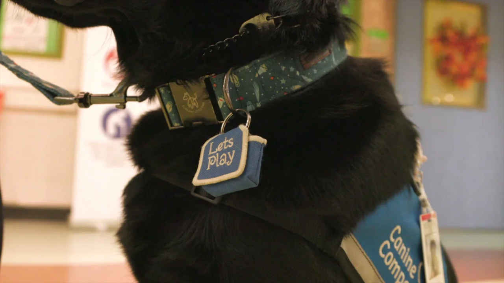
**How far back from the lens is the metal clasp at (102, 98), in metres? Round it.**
0.50 m

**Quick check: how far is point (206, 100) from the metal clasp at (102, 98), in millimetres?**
114 mm

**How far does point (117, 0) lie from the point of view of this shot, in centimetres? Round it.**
45 cm

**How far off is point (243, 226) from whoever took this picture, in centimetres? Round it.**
40 cm

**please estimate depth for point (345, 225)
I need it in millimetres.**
408 mm

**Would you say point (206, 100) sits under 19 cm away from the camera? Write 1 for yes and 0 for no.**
0

